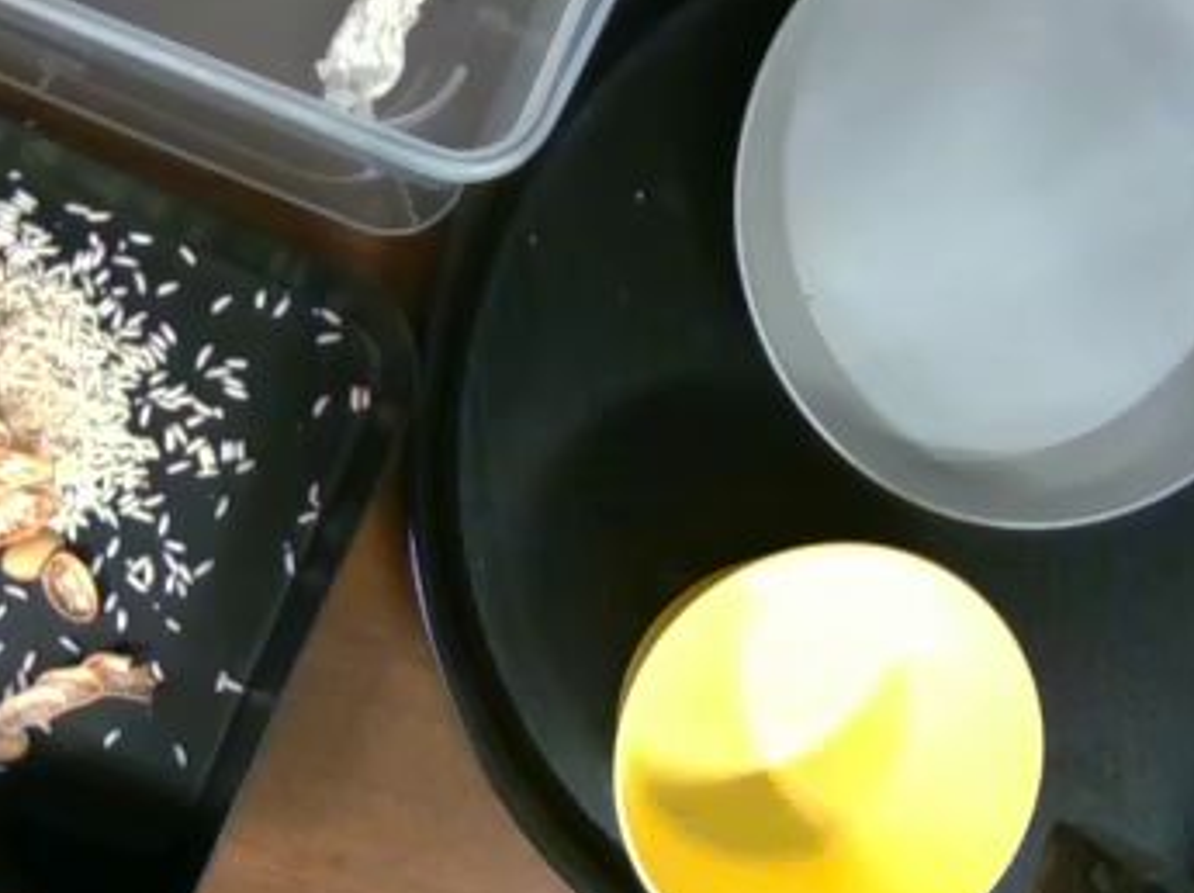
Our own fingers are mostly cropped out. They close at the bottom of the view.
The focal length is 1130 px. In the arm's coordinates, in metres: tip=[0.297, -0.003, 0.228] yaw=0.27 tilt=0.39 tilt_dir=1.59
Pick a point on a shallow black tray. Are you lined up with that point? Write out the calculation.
Shallow black tray: at (70, 835)
Going straight down, the gripper lands at: (410, 544)
Offset right in the picture ≈ -0.098 m
Offset up in the picture ≈ -0.086 m
Picture right, in the arm's axes = (cos(yaw), sin(yaw)) = (cos(0.27), sin(0.27)) = (0.964, 0.267)
Picture up, in the arm's axes = (-sin(yaw), cos(yaw)) = (-0.267, 0.964)
Move = offset right * picture right + offset up * picture up = -0.098 * (0.964, 0.267) + (-0.086) * (-0.267, 0.964) = (-0.072, -0.109) m
Target = tip + move = (0.297, -0.003) + (-0.072, -0.109) = (0.225, -0.112) m
Distance to move = sqrt((-0.072)^2 + (-0.109)^2) = 0.131 m
Lined up (within 0.02 m)? 0.131 >= 0.02, so no
